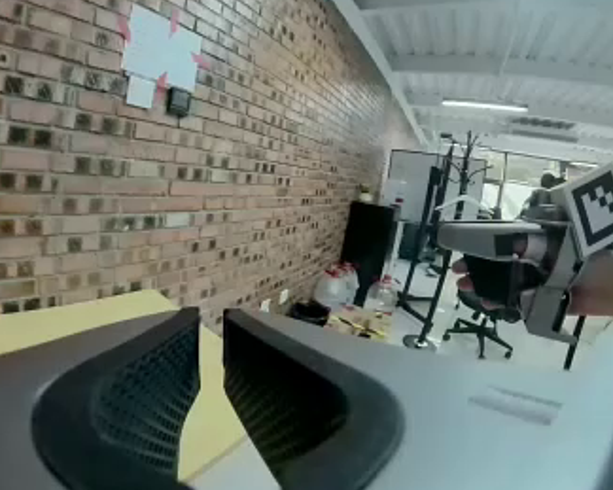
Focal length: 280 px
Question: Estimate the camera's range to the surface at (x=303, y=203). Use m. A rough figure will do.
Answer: 1.9 metres

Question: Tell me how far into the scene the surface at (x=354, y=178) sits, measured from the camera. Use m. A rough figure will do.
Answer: 2.7 metres

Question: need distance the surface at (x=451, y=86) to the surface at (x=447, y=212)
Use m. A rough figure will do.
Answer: 2.9 metres

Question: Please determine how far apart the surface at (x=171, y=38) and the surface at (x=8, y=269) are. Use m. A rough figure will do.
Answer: 0.9 metres

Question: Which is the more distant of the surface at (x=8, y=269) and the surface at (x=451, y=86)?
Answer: the surface at (x=451, y=86)

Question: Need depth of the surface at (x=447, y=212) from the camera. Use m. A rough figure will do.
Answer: 2.3 metres

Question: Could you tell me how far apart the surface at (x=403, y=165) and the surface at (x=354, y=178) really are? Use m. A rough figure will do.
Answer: 1.3 metres

